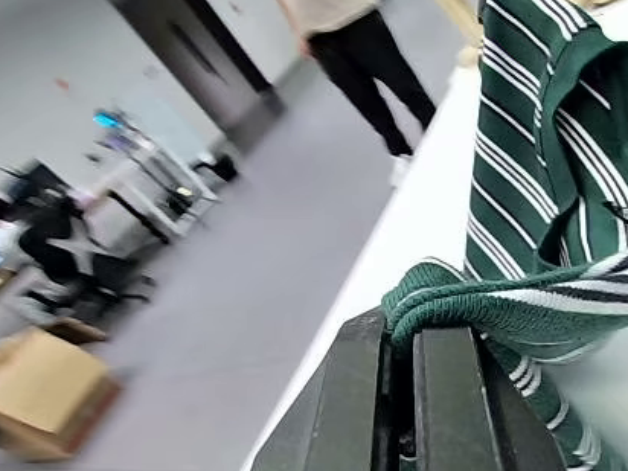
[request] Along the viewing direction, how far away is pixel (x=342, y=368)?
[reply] Around 7.0 centimeters
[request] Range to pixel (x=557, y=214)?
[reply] Around 13.5 centimeters
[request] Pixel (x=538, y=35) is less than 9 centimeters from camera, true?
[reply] No
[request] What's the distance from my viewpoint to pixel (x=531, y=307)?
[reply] Around 8.0 centimeters
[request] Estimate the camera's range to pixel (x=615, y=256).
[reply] Around 8.3 centimeters
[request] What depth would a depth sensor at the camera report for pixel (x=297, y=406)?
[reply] Around 6.6 centimeters
